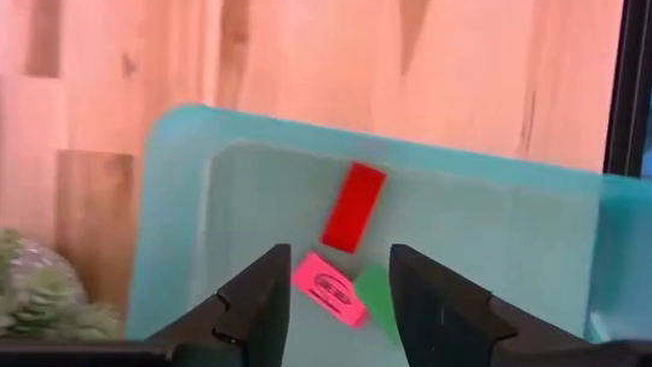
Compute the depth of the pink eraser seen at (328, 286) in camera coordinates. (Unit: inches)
8.8 in.
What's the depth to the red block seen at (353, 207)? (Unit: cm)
22.4 cm.
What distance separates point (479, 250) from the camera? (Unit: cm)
23.7 cm.
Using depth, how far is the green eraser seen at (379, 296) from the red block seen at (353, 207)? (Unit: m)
0.052 m.
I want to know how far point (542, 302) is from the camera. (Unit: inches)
9.4 in.
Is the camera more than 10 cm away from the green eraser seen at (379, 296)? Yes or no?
Yes.
